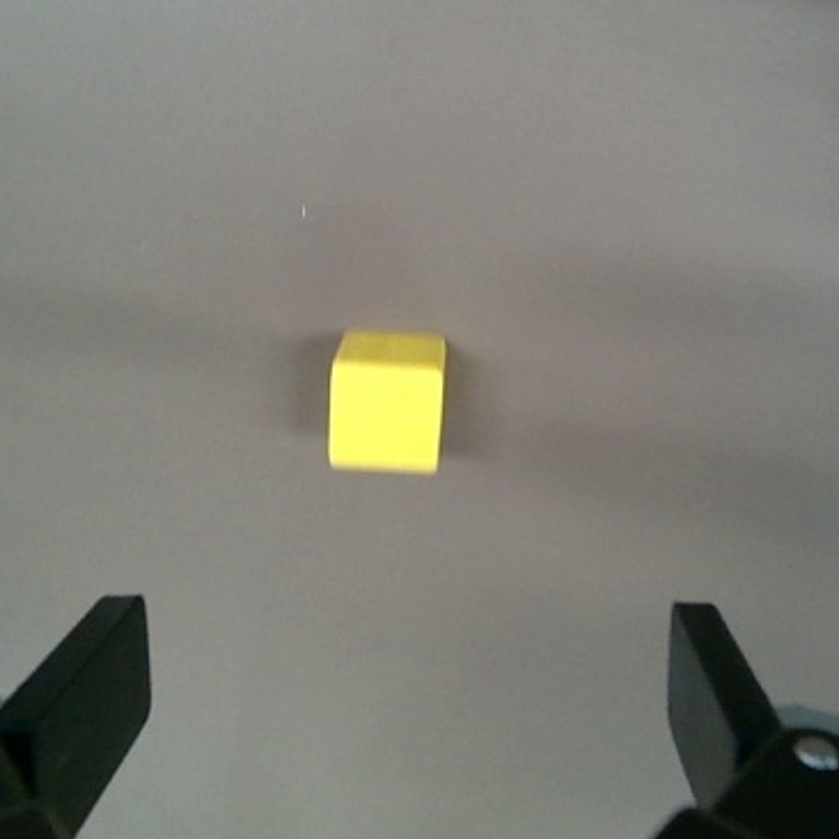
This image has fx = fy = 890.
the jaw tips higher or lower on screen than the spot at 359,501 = lower
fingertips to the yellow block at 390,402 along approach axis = 23.1 centimetres
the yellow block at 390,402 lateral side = left
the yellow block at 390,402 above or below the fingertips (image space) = above
